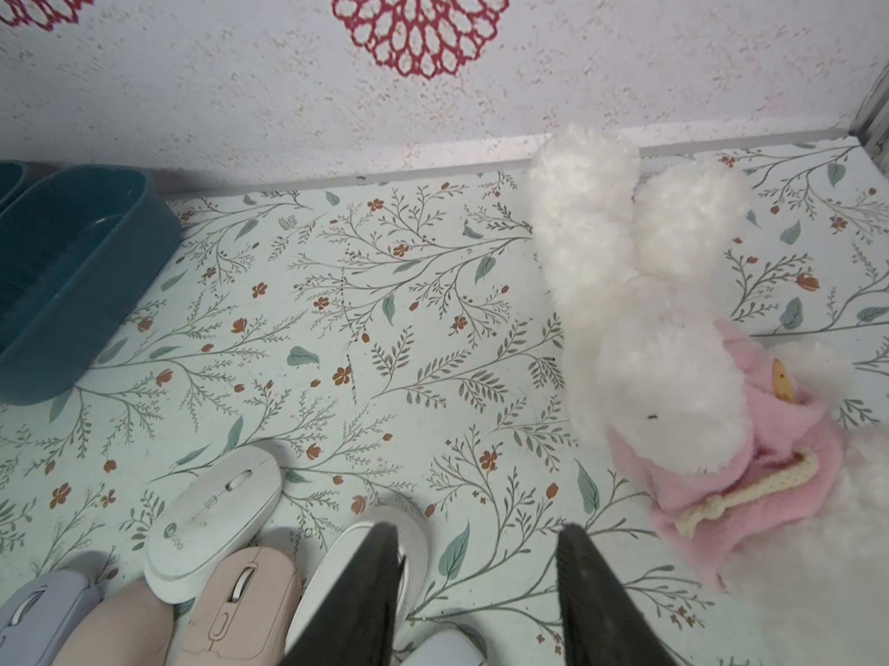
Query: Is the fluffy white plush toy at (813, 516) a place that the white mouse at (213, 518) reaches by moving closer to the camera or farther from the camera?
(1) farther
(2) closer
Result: 2
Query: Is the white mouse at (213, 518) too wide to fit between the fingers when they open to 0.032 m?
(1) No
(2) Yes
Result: 2
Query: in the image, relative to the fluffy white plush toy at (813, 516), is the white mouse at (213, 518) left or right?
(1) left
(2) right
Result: 1
